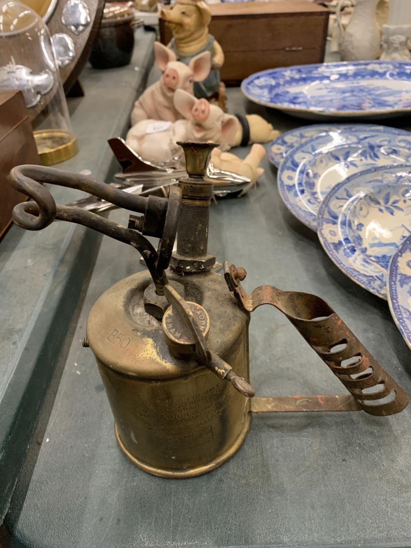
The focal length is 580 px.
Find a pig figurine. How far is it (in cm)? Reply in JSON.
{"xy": [195, 130], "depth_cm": 71.0}
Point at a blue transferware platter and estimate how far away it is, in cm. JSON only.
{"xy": [304, 136], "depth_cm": 78.6}
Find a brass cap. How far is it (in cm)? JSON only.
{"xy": [181, 331], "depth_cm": 36.3}
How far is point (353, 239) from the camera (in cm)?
57.2
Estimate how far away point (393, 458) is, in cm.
43.7
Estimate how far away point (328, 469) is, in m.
0.43
